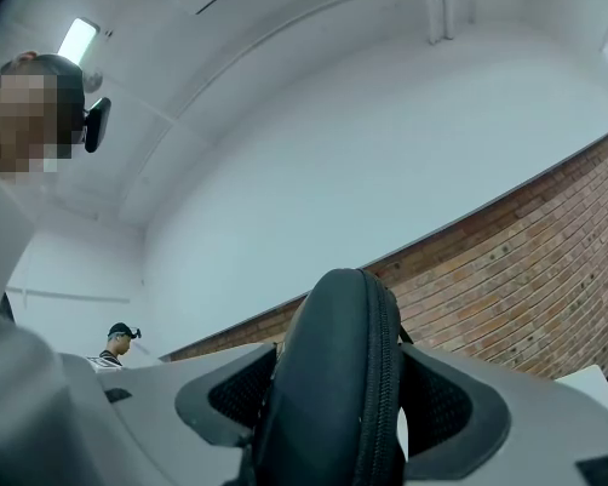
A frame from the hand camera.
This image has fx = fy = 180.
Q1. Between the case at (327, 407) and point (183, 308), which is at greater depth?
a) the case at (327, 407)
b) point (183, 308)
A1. b

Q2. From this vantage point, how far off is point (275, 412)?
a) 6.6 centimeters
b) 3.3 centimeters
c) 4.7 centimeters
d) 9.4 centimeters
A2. a

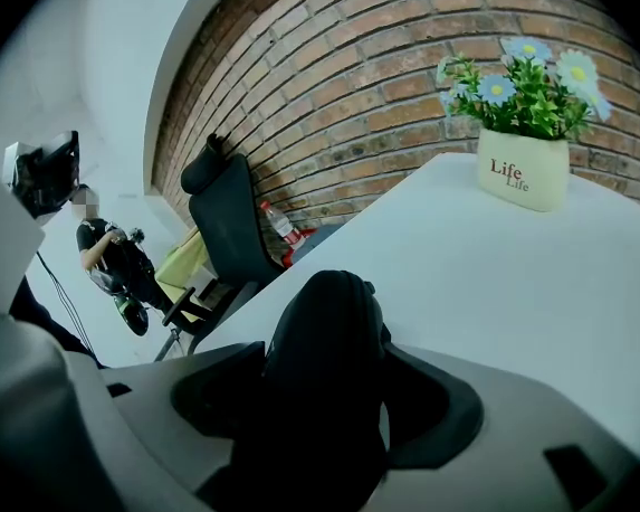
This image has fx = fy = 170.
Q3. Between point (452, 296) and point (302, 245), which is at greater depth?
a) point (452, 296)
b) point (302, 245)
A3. b

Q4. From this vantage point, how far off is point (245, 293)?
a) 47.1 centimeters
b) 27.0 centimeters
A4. a

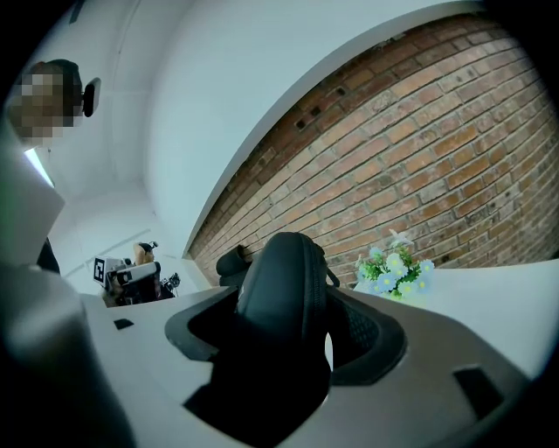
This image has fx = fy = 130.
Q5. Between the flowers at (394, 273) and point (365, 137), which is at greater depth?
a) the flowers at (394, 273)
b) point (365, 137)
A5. b

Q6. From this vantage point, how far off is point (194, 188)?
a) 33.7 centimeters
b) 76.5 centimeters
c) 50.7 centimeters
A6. b

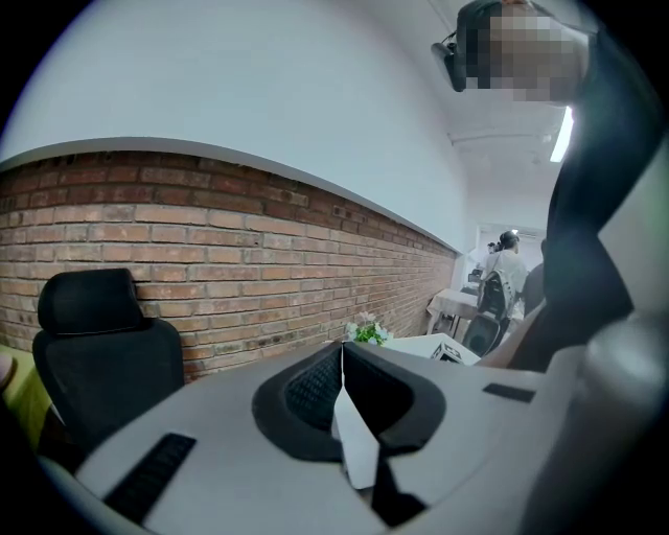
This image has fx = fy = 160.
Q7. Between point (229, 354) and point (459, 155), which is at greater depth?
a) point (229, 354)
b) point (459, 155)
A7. b

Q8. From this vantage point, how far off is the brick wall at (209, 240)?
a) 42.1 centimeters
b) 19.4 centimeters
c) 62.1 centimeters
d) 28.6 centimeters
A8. a

